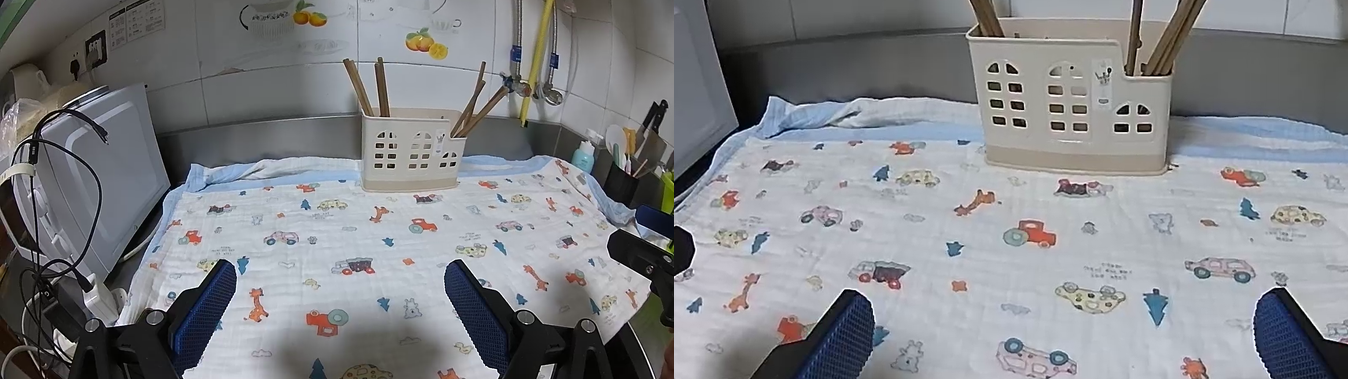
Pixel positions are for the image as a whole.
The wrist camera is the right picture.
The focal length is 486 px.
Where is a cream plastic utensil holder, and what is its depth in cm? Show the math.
Location: (1072, 96)
Edge pixels: (977, 94), (1170, 98)
Span in pixels = √((1170 − 977)² + (98 − 94)²) = 193 px
True span ≈ 18.8 cm
Distance from the camera = focal length × true span ÷ span in pixels = 486 × 18.8 ÷ 193 = 47.3 cm
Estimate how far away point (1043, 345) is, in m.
0.315
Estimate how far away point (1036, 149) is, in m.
0.492
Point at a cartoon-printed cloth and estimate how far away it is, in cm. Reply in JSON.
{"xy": [1102, 294], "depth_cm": 35.1}
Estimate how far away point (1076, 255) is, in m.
0.391
